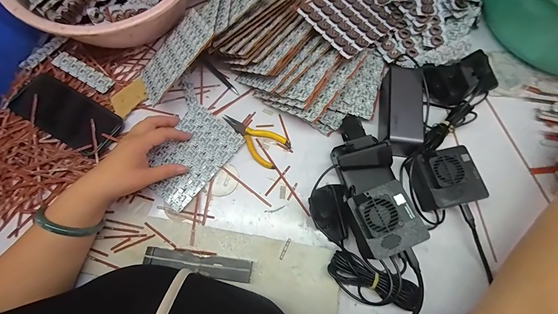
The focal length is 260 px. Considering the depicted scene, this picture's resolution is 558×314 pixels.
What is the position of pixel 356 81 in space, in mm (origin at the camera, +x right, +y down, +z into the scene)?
(130, -126, 430)

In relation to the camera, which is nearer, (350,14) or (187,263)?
(187,263)

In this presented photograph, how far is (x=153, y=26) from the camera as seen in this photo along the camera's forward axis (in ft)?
1.423

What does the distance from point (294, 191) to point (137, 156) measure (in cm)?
22.7

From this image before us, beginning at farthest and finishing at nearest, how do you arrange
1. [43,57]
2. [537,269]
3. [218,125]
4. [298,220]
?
[43,57]
[218,125]
[298,220]
[537,269]

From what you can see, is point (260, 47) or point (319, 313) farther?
point (260, 47)

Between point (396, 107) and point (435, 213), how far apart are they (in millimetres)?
161

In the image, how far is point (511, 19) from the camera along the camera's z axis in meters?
0.425

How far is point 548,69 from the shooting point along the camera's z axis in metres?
0.444

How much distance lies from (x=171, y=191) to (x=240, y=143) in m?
0.128

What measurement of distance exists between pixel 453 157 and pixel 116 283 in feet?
1.433

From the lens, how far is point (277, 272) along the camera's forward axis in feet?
1.131

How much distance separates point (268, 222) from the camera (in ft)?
1.234

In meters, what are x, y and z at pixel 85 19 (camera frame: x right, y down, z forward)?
(-0.313, -0.223, 0.417)

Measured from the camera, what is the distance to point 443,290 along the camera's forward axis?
1.119 feet

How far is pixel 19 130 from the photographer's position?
0.423m

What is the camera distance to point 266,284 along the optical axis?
339mm

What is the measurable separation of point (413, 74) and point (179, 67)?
1.182 feet

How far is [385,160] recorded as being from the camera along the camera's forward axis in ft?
1.159

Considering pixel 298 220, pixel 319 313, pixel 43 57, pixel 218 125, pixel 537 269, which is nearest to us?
pixel 537 269

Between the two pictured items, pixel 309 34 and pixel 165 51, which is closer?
pixel 309 34

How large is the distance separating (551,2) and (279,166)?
420 mm

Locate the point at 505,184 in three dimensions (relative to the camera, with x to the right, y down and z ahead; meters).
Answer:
(0.344, 0.041, 0.391)
